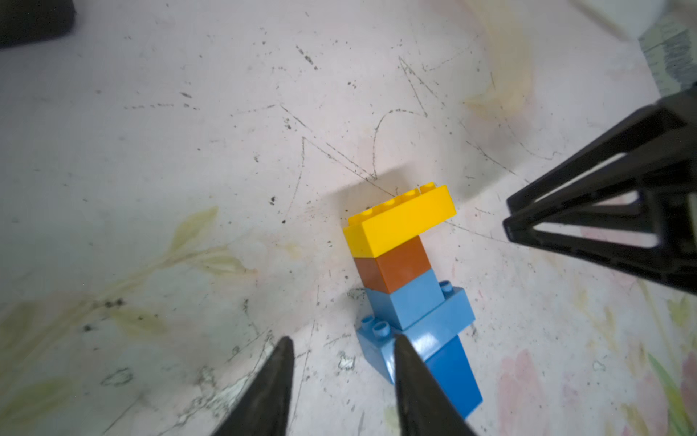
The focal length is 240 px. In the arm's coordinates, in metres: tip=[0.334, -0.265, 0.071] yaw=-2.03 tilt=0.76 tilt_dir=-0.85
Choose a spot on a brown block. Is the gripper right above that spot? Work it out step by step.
Brown block: pixel (396, 268)
Where the gripper would land: (313, 323)
Error right in the picture ≈ 0.038 m
Error up in the picture ≈ 0.030 m
Picture right, in the arm's axes = (cos(yaw), sin(yaw)) = (cos(-2.03), sin(-2.03)) = (-0.443, -0.896)
Picture up, in the arm's axes = (-sin(yaw), cos(yaw)) = (0.896, -0.443)
Move = error right * picture right + error up * picture up = 0.038 * (-0.443, -0.896) + 0.030 * (0.896, -0.443) = (0.010, -0.047) m
Target = tip + move = (0.334, -0.265) + (0.010, -0.047) = (0.344, -0.312) m
Length of the move = sqrt(0.010^2 + (-0.047)^2) = 0.048 m
Lined up (within 0.02 m)? 0.048 >= 0.02, so no
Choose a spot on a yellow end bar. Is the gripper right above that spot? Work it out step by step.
Yellow end bar: pixel (400, 223)
Where the gripper would land: (313, 323)
Error right in the picture ≈ 0.040 m
Error up in the picture ≈ 0.053 m
Picture right, in the arm's axes = (cos(yaw), sin(yaw)) = (cos(-2.03), sin(-2.03)) = (-0.443, -0.896)
Picture up, in the arm's axes = (-sin(yaw), cos(yaw)) = (0.896, -0.443)
Move = error right * picture right + error up * picture up = 0.040 * (-0.443, -0.896) + 0.053 * (0.896, -0.443) = (0.030, -0.059) m
Target = tip + move = (0.334, -0.265) + (0.030, -0.059) = (0.364, -0.324) m
Length of the move = sqrt(0.030^2 + (-0.059)^2) = 0.066 m
Lined up (within 0.02 m)? 0.066 >= 0.02, so no
